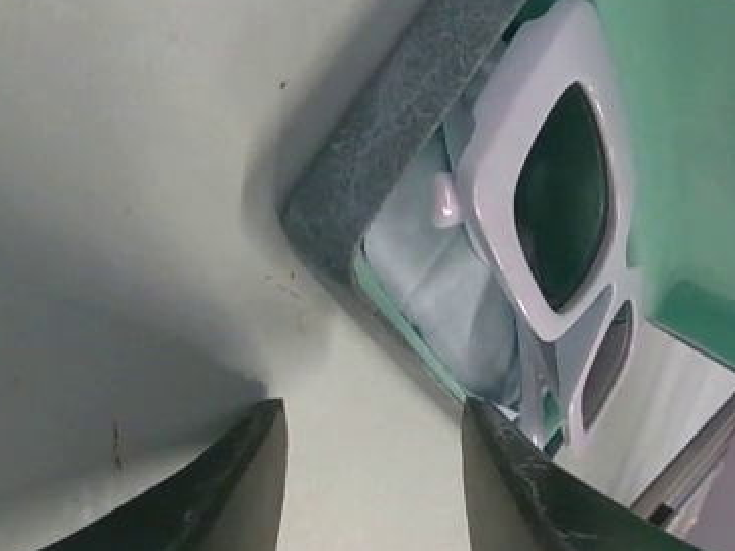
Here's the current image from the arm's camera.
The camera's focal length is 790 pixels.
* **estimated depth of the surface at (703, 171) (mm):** 159
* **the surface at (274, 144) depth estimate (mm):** 115
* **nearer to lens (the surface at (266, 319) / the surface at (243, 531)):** surface at (243, 531)
